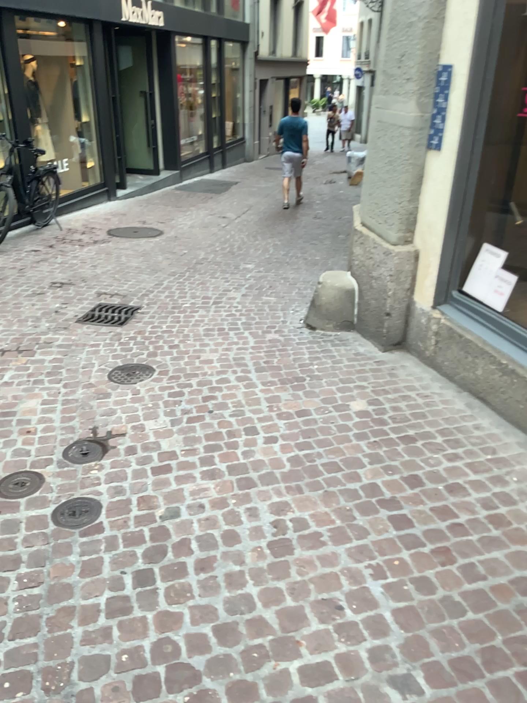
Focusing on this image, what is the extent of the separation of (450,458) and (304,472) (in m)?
0.70

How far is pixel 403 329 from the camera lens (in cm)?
393

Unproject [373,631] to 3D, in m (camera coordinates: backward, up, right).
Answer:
(-1.85, -0.92, 0.35)

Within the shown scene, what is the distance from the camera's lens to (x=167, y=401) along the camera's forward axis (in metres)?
3.34

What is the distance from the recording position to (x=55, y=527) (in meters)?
2.35

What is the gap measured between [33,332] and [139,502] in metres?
2.34

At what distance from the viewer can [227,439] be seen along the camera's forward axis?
9.69 ft

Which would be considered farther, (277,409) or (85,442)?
(277,409)

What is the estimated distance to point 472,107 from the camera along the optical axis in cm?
313

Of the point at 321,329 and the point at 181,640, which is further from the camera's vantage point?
the point at 321,329

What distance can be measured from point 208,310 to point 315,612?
124 inches

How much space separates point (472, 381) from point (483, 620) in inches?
62.9

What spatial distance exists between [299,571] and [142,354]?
2.23m

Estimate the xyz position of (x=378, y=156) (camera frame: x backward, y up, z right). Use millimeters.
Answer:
(-3830, 1235, 768)

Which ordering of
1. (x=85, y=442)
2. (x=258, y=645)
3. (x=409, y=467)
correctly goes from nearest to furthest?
(x=258, y=645)
(x=409, y=467)
(x=85, y=442)

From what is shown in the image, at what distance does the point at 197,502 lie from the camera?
8.18 feet

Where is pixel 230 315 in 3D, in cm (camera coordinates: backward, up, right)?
(-468, 23, -26)

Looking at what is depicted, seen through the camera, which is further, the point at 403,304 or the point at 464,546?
the point at 403,304

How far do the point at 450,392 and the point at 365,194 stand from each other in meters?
1.53

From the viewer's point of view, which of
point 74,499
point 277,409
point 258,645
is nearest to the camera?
point 258,645

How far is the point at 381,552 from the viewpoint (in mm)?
2193

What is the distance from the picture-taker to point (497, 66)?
3.11 metres

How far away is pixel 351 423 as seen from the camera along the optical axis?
10.1ft
